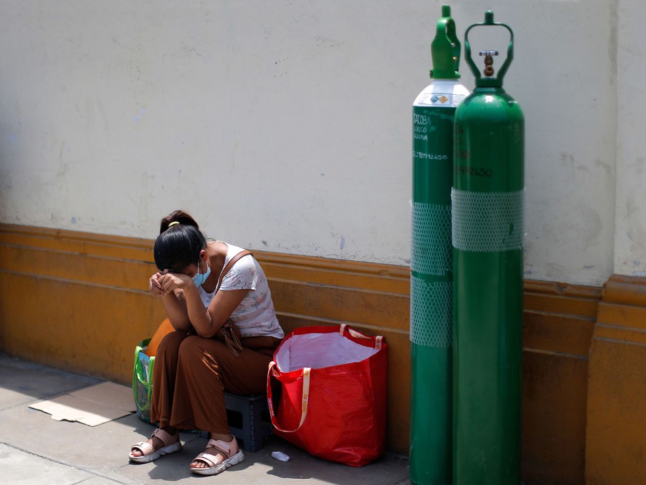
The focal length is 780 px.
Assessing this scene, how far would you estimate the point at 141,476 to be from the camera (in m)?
3.61

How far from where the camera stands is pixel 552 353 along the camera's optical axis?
328cm

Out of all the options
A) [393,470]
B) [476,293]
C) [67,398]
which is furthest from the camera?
[67,398]

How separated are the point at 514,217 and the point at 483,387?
660 millimetres

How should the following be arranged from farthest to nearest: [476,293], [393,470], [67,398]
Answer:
[67,398] > [393,470] > [476,293]

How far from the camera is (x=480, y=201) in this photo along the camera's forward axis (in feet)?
9.59

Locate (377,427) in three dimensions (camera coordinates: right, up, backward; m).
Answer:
(0.25, -0.85, -3.63)

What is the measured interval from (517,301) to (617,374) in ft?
1.59

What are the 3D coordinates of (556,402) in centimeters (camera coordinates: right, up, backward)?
(98, -67, -329)

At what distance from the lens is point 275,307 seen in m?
4.16

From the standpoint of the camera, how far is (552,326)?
3.27 meters

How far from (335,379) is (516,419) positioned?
2.74 feet

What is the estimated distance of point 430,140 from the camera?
3136mm

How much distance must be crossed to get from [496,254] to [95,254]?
9.60 ft

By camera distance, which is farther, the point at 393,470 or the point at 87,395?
the point at 87,395

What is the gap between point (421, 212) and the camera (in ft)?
10.5

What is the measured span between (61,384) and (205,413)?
1.74 m

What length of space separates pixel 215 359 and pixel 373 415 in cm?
78

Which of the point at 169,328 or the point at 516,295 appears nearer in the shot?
the point at 516,295

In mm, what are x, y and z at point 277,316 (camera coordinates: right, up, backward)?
(-239, -389, -4144)

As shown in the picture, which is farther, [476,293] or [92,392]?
[92,392]

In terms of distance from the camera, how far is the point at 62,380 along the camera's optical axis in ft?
16.6

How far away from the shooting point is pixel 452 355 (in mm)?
3176
